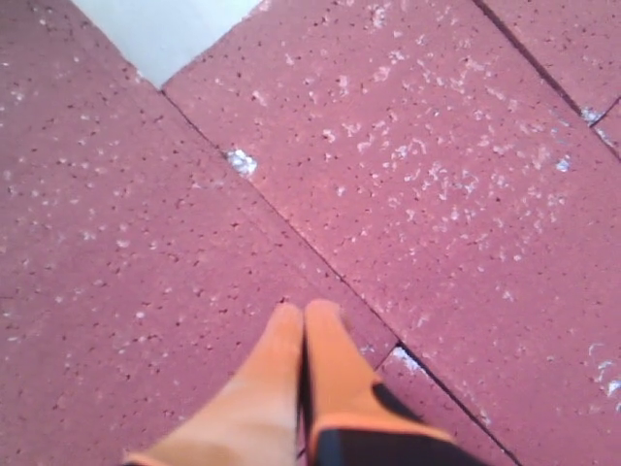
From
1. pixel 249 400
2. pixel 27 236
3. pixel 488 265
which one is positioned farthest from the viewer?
pixel 488 265

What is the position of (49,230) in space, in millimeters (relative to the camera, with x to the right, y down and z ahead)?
(-86, 6, 159)

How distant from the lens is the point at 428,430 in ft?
0.23

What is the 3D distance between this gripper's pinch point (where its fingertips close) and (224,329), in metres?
0.06

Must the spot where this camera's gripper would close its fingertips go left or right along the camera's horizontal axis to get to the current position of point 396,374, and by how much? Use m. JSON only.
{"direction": "right", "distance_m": 0.033}

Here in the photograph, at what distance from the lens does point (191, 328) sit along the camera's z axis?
16.7 centimetres

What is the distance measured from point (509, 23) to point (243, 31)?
110 millimetres

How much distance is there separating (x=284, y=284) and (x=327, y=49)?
0.09 m

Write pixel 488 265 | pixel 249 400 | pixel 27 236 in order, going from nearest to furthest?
pixel 249 400 < pixel 27 236 < pixel 488 265

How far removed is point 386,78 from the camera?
7.25 inches

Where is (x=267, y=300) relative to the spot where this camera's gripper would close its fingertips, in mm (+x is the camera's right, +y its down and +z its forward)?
(-15, 0, 52)

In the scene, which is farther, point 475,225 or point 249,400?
point 475,225

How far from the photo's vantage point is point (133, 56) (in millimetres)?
170

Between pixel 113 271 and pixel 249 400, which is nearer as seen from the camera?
pixel 249 400

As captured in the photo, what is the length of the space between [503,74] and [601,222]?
0.07m

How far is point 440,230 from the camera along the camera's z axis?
18.2cm

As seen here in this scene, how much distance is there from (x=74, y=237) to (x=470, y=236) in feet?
0.47

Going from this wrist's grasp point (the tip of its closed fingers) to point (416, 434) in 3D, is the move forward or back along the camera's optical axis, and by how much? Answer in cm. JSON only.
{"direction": "back", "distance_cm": 5.3}

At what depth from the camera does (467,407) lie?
18.1 cm

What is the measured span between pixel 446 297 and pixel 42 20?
0.17m

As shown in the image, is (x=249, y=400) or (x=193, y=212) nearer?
(x=249, y=400)

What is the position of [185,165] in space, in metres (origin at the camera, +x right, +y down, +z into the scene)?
(-0.043, -0.016, 0.168)

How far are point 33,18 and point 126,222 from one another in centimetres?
7.6

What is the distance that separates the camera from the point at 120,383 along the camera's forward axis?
160 millimetres

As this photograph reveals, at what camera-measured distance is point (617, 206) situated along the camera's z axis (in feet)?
0.66

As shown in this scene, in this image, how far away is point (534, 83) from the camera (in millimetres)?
196

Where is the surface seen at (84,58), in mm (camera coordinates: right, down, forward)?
(-77, -53, 165)
